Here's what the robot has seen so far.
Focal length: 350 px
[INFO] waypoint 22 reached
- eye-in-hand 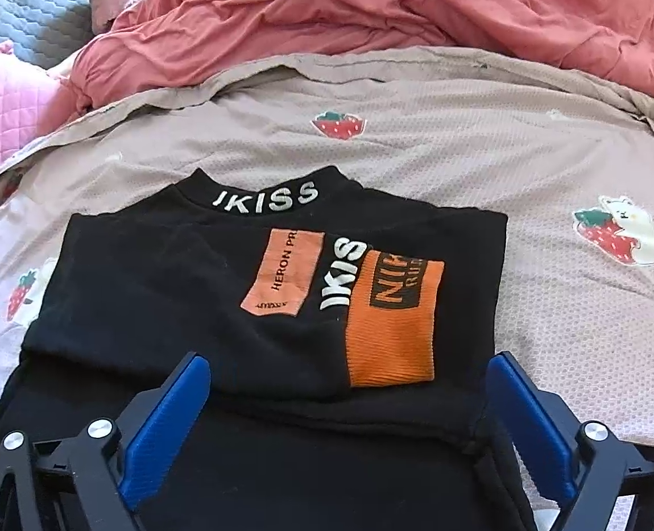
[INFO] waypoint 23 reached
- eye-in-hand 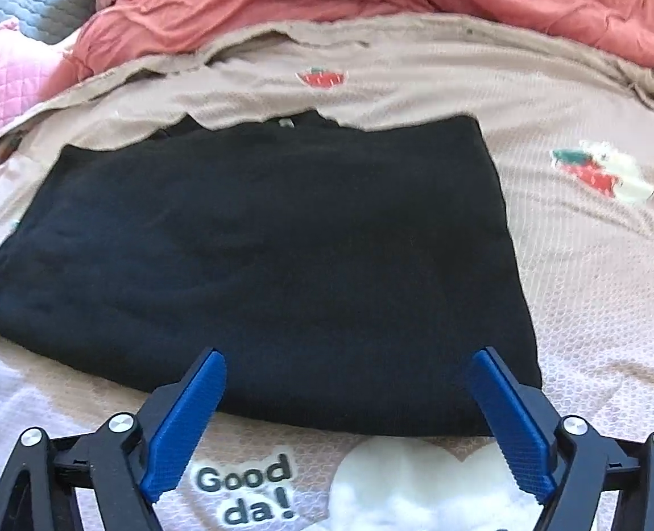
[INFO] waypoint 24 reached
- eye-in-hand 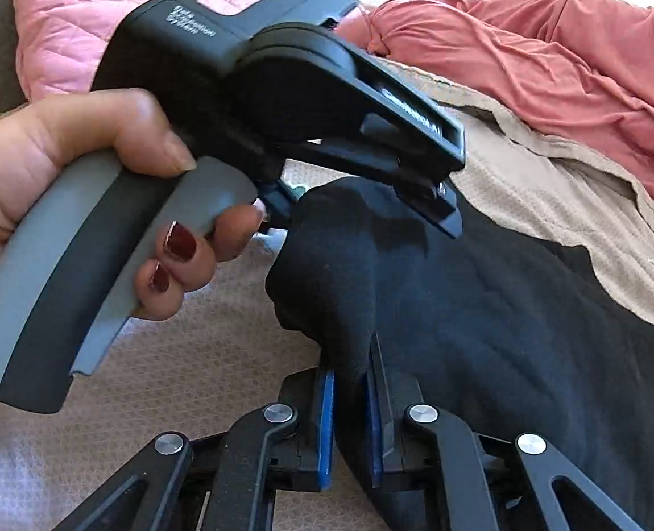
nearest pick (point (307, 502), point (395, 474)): point (395, 474)
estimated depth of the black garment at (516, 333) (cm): 16.5
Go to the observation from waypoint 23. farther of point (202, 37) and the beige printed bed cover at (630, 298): point (202, 37)
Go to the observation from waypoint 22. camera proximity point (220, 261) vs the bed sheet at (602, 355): bed sheet at (602, 355)
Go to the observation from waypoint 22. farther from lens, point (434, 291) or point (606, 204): point (606, 204)
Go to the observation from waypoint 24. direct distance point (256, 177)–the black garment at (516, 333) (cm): 15.1
